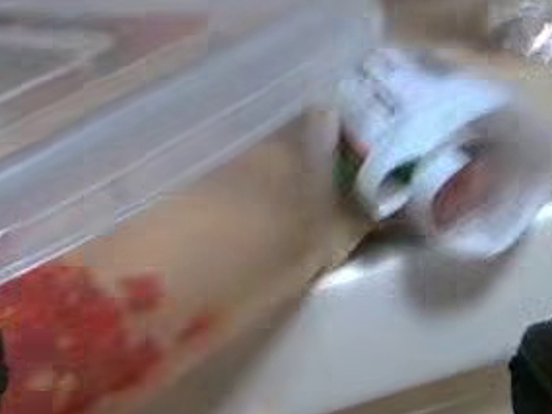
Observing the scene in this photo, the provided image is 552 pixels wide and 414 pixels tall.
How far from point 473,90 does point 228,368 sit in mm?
78

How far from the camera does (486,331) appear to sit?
0.182 m

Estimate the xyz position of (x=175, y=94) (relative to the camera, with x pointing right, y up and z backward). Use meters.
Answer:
(-0.016, 0.018, -0.125)

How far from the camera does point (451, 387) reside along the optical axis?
0.660 ft

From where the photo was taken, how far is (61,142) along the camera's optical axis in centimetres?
11.4

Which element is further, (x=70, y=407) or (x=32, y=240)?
(x=70, y=407)

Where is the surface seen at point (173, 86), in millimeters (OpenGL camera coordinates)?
(-16, 19, -126)

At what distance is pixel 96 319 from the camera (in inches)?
5.64

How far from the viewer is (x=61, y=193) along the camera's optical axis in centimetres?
11.3

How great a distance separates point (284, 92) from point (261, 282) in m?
0.041

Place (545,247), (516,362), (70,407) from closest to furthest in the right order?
1. (516,362)
2. (70,407)
3. (545,247)

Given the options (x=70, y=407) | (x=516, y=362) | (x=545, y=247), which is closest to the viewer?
(x=516, y=362)

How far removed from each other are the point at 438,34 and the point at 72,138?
203 mm

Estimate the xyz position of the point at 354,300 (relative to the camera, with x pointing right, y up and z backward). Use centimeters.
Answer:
(1.7, -2.0, -16.9)

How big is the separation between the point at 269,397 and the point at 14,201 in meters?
0.087

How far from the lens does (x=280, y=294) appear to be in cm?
16.6

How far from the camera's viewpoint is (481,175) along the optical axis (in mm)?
172

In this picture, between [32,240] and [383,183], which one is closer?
[32,240]

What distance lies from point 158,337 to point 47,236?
0.151 feet

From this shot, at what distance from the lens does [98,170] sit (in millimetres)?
116

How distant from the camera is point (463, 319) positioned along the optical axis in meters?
0.178

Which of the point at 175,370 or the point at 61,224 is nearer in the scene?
the point at 61,224

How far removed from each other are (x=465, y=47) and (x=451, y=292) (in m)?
0.117
